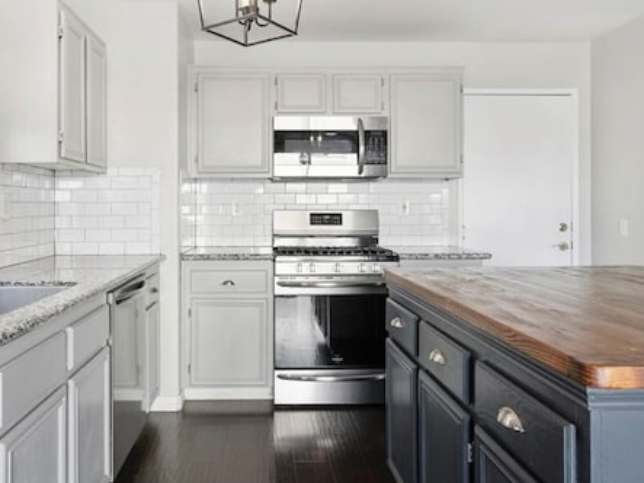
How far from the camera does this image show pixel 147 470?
8.13 ft

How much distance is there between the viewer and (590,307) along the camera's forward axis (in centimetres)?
143

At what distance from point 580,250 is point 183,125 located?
10.8 ft

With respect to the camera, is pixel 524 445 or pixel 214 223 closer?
pixel 524 445

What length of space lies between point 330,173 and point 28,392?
2654 mm

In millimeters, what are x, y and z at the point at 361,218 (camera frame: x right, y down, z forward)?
(301, -184, 4059)

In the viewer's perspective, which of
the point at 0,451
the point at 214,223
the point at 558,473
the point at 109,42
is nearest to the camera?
the point at 558,473

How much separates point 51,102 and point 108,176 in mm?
922

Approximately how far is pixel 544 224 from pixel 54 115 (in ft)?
12.1

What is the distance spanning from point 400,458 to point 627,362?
137cm

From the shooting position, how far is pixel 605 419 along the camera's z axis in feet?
3.08

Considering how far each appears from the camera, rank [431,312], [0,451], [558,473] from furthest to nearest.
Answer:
1. [431,312]
2. [0,451]
3. [558,473]

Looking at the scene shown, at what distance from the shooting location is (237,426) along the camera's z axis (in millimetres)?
3038

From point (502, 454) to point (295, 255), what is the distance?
2215 millimetres

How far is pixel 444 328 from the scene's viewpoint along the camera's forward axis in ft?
5.37

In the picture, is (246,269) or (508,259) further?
(508,259)

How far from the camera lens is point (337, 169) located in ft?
12.1

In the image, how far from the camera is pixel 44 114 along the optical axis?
2289mm

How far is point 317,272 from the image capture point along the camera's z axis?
3353 mm

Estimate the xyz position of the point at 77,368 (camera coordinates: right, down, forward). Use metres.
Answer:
(-0.87, 0.45, 1.75)

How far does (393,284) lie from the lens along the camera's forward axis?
218 cm

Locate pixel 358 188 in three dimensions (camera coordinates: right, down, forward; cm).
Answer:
(28, -43, 407)

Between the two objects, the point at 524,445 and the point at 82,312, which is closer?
the point at 524,445
